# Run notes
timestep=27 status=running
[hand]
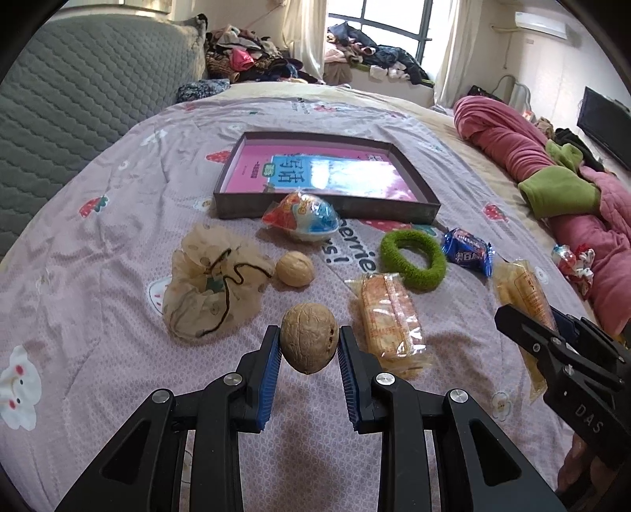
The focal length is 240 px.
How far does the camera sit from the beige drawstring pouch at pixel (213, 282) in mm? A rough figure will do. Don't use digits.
one hundred seventy-five millimetres

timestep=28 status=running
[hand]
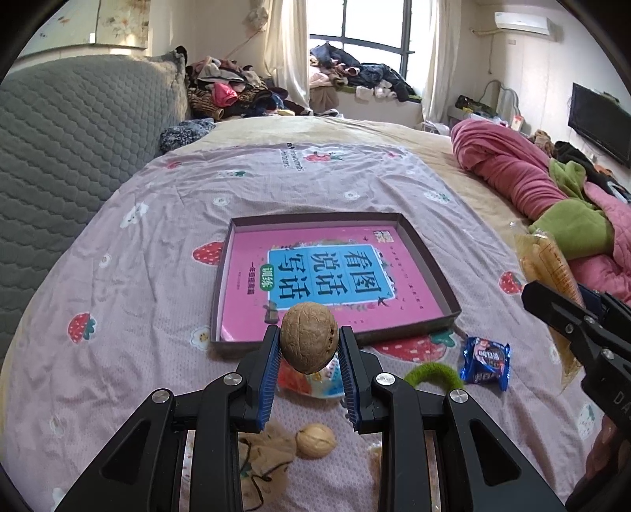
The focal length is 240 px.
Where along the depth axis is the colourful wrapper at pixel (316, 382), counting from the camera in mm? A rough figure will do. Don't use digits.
two hundred one millimetres

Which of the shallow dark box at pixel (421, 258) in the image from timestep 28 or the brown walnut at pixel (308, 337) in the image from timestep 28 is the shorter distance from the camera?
the brown walnut

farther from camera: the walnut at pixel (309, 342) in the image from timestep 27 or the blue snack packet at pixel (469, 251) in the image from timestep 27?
the blue snack packet

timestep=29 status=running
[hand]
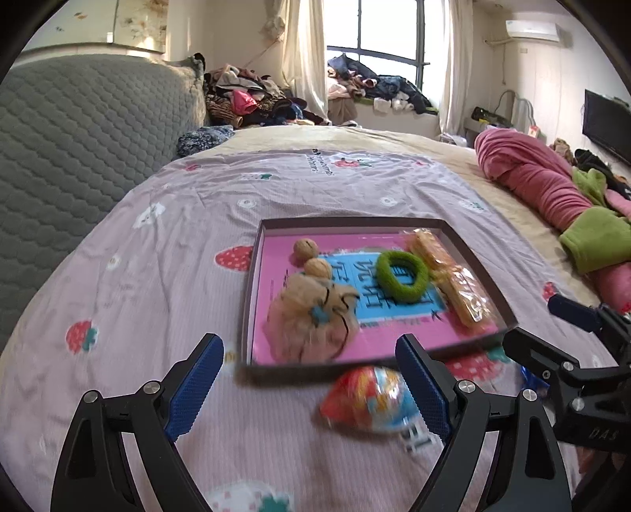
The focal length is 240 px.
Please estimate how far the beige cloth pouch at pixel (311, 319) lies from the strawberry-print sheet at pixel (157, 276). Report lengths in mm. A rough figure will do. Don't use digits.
two hundred twenty-seven millimetres

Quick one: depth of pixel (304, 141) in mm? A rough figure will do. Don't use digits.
nine hundred forty millimetres

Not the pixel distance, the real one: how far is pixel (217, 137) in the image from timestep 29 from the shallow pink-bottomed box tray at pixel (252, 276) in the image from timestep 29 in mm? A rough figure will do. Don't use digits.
nine hundred ninety-four millimetres

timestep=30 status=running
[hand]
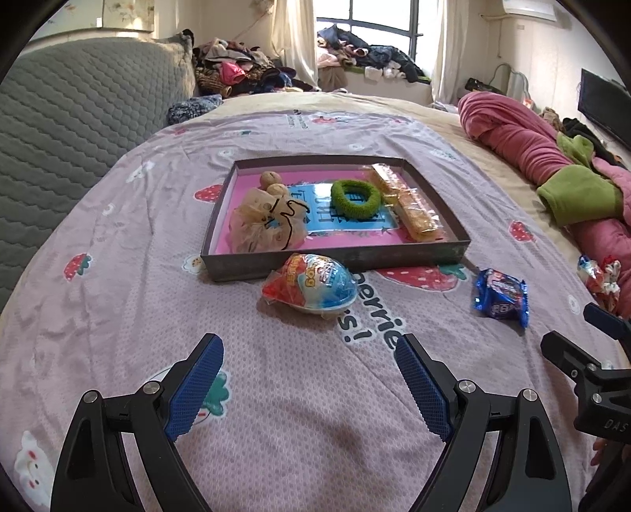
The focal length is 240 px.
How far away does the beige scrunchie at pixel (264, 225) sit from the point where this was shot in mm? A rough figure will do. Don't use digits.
two hundred fifty-one millimetres

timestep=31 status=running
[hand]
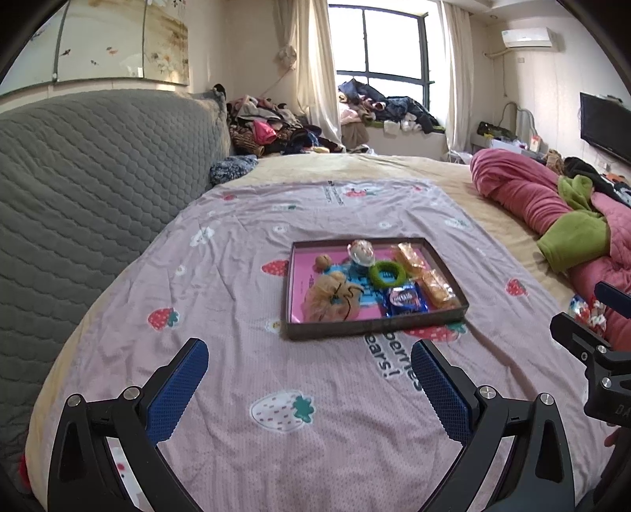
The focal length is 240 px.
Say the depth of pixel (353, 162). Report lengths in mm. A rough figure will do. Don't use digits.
one thousand three hundred three millimetres

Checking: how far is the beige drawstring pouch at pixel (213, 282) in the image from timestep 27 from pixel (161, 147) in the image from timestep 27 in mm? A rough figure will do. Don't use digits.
four hundred forty-four millimetres

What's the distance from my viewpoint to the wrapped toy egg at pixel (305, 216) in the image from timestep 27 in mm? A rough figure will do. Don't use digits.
two hundred thirty-six millimetres

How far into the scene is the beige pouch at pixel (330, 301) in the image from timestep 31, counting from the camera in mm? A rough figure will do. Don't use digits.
three hundred seventy-six millimetres

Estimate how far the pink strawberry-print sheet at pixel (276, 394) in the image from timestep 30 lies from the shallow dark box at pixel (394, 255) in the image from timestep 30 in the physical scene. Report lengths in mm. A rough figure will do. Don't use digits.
one hundred seventy-four millimetres

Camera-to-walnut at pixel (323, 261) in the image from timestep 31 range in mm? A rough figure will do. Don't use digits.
four hundred seventy millimetres

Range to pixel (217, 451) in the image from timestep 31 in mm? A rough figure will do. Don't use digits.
two hundred two millimetres

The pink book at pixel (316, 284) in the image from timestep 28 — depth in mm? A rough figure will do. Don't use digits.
three hundred twenty-seven millimetres

